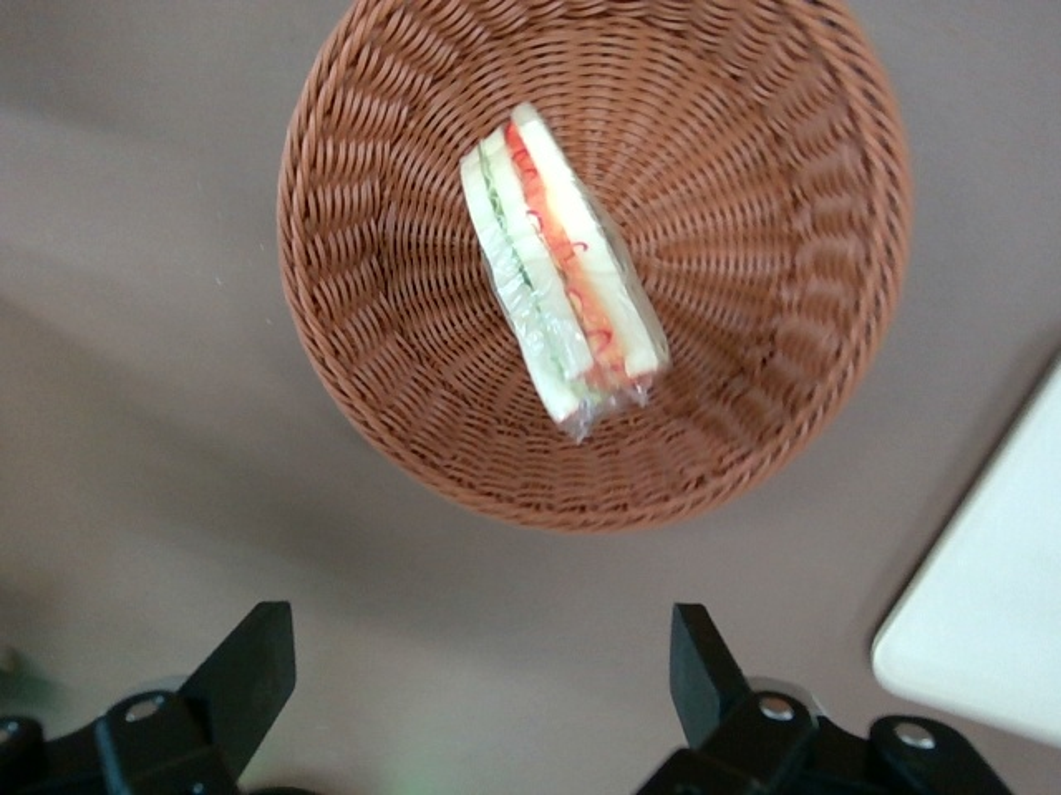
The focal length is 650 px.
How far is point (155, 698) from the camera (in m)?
0.109
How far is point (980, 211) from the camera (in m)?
0.325
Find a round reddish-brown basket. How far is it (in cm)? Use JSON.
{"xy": [382, 381], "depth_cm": 35.3}
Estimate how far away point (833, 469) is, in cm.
38.4
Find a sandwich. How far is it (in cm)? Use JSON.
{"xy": [564, 274], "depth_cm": 25.8}
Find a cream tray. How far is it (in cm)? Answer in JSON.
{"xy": [997, 615], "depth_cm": 40.6}
